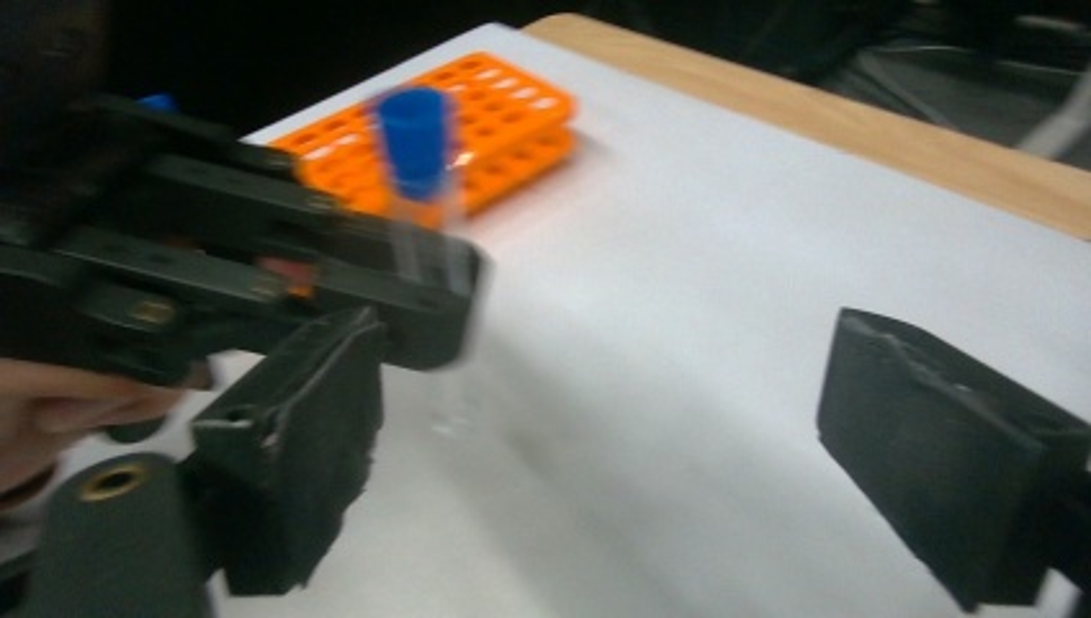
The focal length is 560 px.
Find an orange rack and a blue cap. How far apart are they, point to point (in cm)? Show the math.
Orange rack: at (513, 112), depth ≈ 37.0 cm
Blue cap: at (415, 109), depth ≈ 10.7 cm
Gap in the image plane ≈ 9.2 cm
Depth gap = 37.0 - 10.7 = 26.3 cm
Straight-line distance = sqrt(gap in the image plane^2 + depth gap^2) = sqrt(9.2^2 + 26.3^2) = 27.9 cm
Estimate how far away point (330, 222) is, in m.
0.155
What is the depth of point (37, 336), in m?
0.120
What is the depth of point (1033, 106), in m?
1.392
